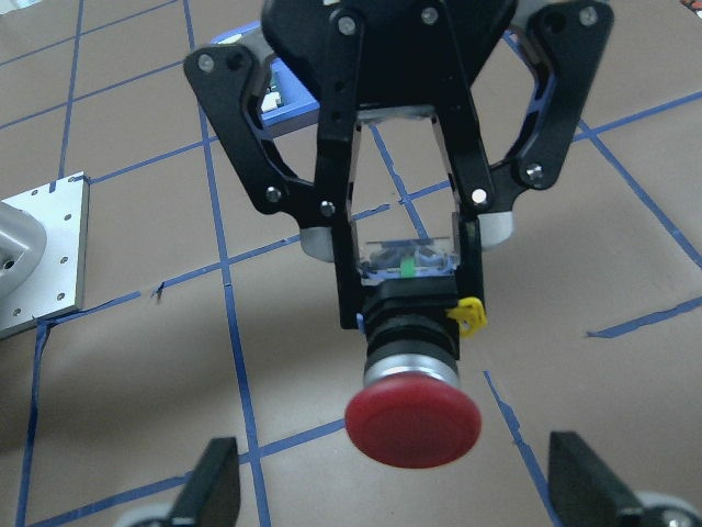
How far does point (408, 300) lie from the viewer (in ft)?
0.55

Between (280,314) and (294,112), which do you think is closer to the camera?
(280,314)

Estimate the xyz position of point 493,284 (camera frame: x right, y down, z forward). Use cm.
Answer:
(14.7, 2.2, 53.7)

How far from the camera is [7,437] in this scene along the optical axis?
55.7cm

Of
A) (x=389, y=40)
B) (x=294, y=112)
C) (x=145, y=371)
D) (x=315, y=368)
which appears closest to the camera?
(x=389, y=40)

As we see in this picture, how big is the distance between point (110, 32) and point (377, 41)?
1.08 m

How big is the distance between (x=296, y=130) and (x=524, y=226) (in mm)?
358

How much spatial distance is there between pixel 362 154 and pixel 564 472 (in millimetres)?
588

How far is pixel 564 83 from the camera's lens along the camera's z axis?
16.4cm

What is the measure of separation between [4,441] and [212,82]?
57.0 cm

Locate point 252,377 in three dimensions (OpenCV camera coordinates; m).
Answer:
(-0.105, 0.119, 0.535)

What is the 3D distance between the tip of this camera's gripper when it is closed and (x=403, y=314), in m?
0.04

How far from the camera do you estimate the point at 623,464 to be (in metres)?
0.42

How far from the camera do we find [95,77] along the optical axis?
3.100 ft

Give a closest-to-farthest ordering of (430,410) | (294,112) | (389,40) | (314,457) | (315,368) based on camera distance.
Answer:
(430,410)
(389,40)
(314,457)
(315,368)
(294,112)

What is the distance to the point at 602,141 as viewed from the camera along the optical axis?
0.61 metres

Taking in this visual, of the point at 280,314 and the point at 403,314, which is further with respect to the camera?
the point at 280,314

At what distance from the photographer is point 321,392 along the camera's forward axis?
0.51 metres

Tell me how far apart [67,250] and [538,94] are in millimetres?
679

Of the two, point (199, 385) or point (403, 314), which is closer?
point (403, 314)

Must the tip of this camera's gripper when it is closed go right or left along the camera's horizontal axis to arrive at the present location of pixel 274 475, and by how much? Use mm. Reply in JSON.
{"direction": "left", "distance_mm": 85}

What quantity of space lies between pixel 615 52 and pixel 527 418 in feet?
1.73

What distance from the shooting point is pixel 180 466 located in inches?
19.63

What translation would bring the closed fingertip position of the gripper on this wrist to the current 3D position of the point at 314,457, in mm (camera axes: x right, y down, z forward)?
(-48, 123, 316)

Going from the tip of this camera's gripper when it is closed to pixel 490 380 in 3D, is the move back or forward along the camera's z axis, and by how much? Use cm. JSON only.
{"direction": "forward", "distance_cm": 32.1}

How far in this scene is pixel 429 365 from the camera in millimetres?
146

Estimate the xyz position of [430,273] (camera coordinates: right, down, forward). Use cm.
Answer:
(2.7, 0.4, 17.7)
